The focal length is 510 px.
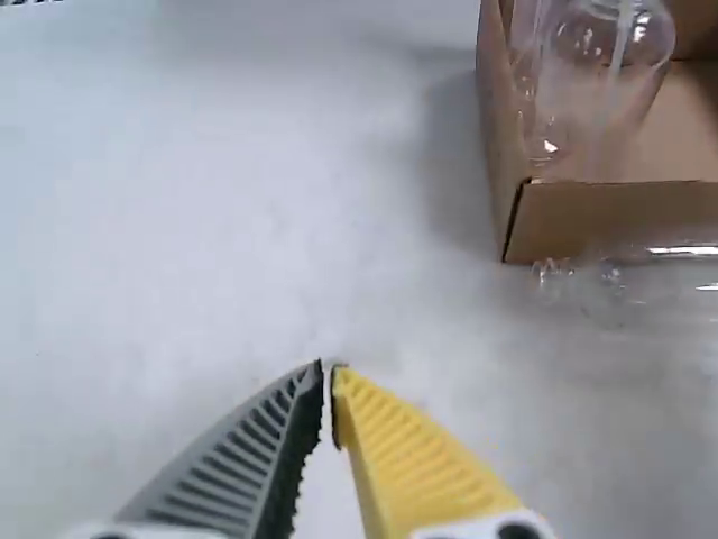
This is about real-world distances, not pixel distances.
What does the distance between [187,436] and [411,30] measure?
0.788 feet

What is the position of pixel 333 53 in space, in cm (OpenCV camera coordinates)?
(-0.9, -11.7, 28.3)

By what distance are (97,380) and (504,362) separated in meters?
0.153

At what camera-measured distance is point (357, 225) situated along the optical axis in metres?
0.223

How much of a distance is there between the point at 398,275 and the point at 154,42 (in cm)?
20.2

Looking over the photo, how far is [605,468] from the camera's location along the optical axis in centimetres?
16.5

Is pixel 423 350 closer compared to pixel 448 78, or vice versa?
pixel 423 350

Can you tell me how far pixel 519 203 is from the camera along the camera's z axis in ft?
0.579

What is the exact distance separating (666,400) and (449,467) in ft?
0.400

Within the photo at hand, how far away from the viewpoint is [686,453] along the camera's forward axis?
0.166 metres

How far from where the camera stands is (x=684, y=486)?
0.529 feet

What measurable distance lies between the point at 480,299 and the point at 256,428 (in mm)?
120

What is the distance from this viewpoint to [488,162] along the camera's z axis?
0.755 feet

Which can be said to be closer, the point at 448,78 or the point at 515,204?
the point at 515,204

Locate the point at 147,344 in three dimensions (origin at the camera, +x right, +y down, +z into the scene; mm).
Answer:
(-80, 32, 201)

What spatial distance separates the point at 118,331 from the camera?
20.5cm

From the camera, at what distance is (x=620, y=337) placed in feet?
0.609

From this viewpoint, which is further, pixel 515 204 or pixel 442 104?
pixel 442 104

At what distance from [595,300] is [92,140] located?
0.242 m

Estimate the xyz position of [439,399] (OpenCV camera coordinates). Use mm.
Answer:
(32, 48, 180)

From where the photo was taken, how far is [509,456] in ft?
0.552
